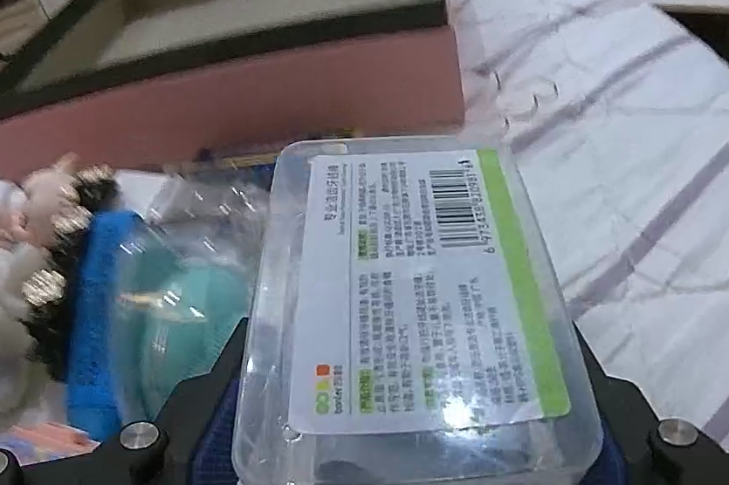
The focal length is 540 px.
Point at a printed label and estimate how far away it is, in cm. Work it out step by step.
Pixel: (421, 324)
Edges: (298, 296), (537, 287)
Apparent span = sqrt((537 - 298)^2 + (296 - 287)^2) = 239 px
True span: about 4.4 cm
Depth = focal length * true span / apparent span = 540 * 4.4 / 239 = 9.9 cm
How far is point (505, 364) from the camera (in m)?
0.085
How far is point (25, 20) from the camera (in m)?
0.938
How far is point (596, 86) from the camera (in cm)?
24.2
